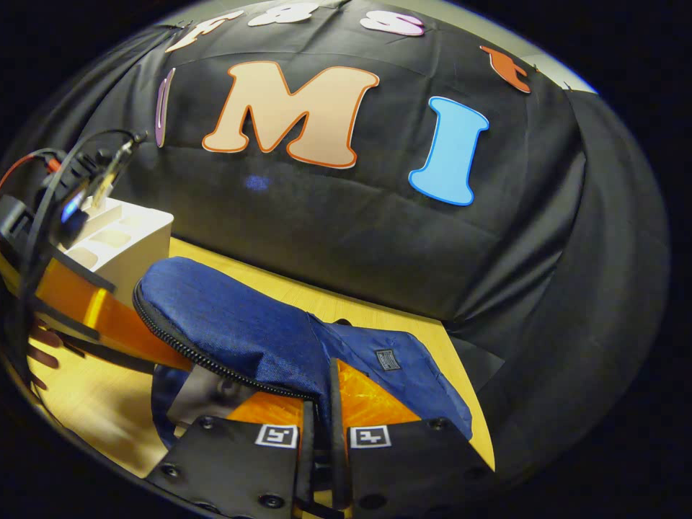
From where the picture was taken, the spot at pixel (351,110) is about 16 inches away.
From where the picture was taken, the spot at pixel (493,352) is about 24 inches away.
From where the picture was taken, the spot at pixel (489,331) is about 23 inches away.
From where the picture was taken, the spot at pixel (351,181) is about 19 inches away.
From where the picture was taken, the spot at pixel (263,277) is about 22 inches away.
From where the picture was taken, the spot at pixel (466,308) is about 23 inches away.
